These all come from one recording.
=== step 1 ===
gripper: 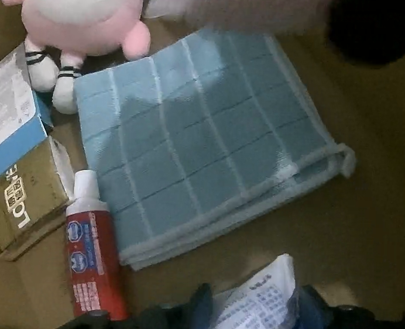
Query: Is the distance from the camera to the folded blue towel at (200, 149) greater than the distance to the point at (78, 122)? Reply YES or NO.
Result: NO
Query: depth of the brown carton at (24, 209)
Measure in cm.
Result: ~17.7 cm
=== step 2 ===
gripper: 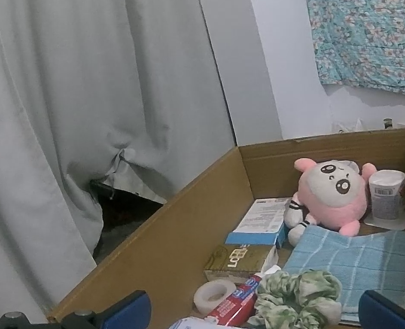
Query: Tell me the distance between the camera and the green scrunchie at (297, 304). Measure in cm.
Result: ~27.4 cm
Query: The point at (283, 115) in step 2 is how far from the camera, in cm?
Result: ~143.7 cm
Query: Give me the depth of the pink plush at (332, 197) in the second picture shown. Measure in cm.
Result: ~38.8 cm
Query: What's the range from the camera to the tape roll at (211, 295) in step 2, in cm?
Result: ~35.2 cm
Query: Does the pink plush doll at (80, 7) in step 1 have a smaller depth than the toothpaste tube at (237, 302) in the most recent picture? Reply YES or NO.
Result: YES
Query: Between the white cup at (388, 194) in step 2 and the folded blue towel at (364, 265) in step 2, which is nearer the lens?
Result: the folded blue towel
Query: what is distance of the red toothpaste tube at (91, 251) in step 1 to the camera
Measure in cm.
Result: ~16.7 cm
